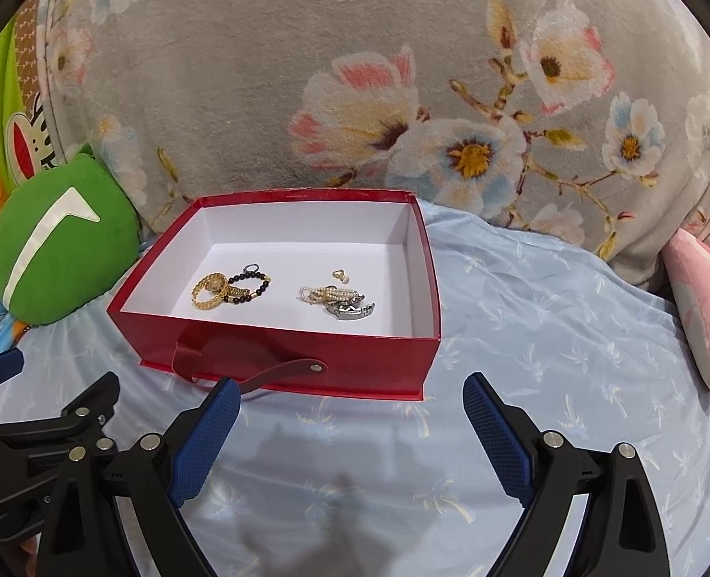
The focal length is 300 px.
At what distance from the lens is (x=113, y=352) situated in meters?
0.289

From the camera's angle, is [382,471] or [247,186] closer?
[382,471]

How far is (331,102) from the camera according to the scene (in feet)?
1.110

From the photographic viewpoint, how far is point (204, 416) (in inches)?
3.12

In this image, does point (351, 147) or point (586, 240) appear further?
point (586, 240)

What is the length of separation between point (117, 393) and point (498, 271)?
435 millimetres

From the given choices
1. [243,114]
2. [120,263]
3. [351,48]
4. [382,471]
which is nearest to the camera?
[382,471]

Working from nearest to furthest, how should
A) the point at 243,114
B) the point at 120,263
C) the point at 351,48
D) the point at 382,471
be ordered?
1. the point at 382,471
2. the point at 351,48
3. the point at 243,114
4. the point at 120,263

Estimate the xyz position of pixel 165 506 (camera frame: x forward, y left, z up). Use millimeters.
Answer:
(43, 43, -48)

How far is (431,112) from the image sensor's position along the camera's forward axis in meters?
0.342

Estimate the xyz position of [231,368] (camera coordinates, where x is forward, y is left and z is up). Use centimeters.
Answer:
(26.3, 12.0, -7.6)

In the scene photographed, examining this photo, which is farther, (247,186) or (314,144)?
(247,186)

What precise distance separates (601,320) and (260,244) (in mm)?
556

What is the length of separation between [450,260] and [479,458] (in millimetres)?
267

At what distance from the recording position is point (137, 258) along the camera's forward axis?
0.463 m

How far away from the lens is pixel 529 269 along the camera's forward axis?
15.00 inches

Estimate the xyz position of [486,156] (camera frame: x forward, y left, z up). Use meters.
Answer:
(0.377, -0.194, 0.195)

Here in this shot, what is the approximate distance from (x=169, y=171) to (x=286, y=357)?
39.5 centimetres

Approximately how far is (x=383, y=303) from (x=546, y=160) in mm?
345

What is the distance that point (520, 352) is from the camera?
31.0 cm

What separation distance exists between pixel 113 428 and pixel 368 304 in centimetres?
32.7

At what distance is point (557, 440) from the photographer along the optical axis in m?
0.063

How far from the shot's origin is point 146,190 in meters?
0.421
